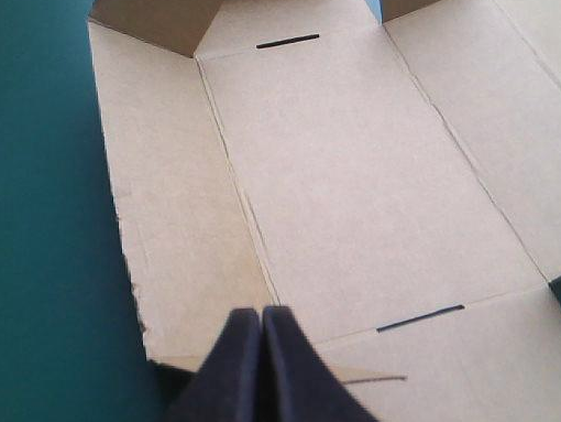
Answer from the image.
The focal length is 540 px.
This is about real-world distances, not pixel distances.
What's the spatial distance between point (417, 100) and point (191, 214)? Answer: 21.9 centimeters
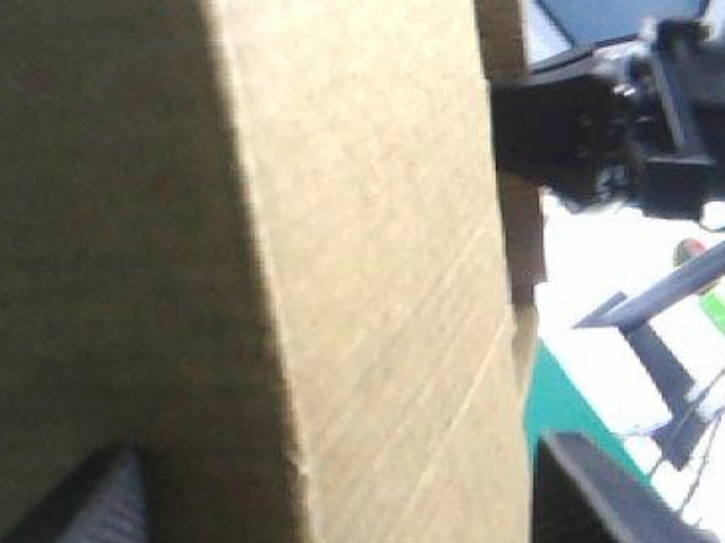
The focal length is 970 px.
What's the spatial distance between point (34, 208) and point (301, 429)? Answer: 4.1 centimeters
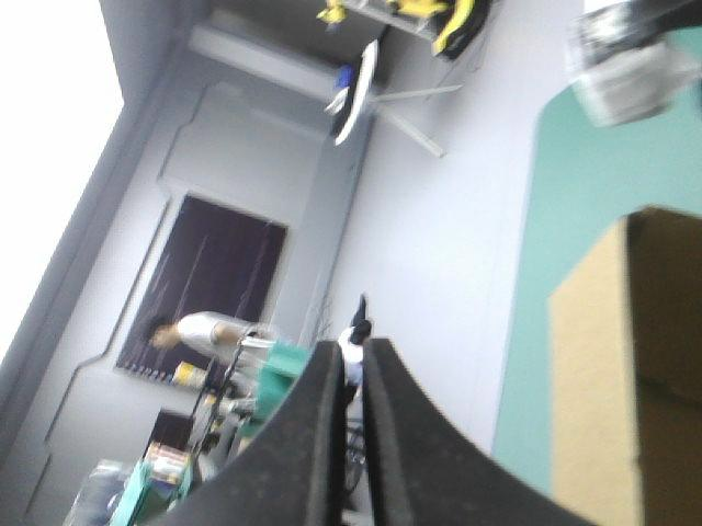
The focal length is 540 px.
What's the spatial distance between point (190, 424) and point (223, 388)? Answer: 169.2 centimeters
